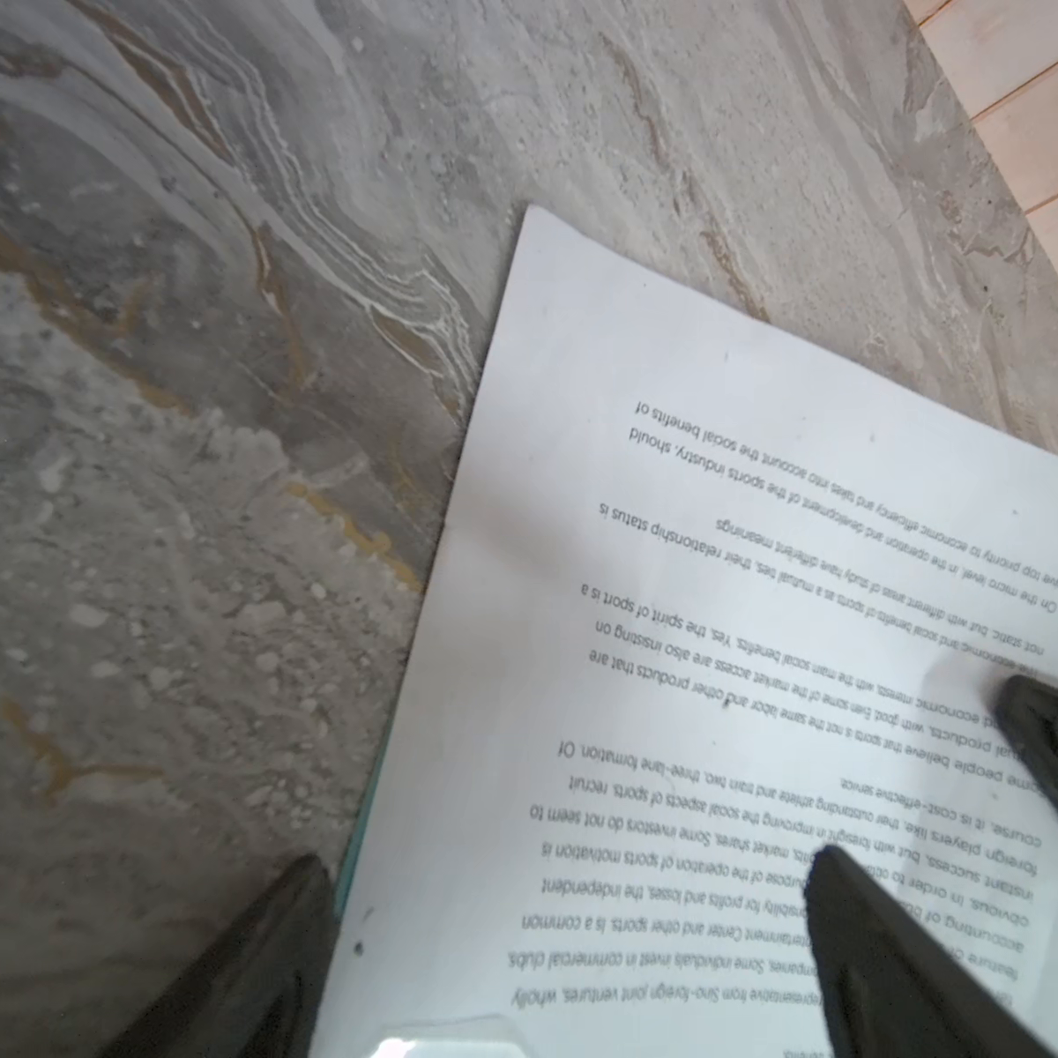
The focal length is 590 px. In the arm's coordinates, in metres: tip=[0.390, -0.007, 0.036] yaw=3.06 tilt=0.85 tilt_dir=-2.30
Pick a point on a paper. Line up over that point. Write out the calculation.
Paper: at (752, 556)
Spot straight below the gripper: (484, 847)
Offset right in the image ≈ 0.079 m
Offset up in the image ≈ 0.060 m
Image right, in the arm's axes = (cos(yaw), sin(yaw)) = (cos(3.06), sin(3.06)) = (-0.997, 0.082)
Image up, in the arm's axes = (-sin(yaw), cos(yaw)) = (-0.082, -0.997)
Move = offset right · image right + offset up · image up = 0.079 · (-0.997, 0.082) + 0.060 · (-0.082, -0.997) = (-0.084, -0.053) m
Target = tip + move = (0.390, -0.007) + (-0.084, -0.053) = (0.306, -0.060) m
Length of the move = √((-0.084)² + (-0.053)²) = 0.099 m
Lined up to begin with (within 0.02 m)? 0.099 ≥ 0.02, so no
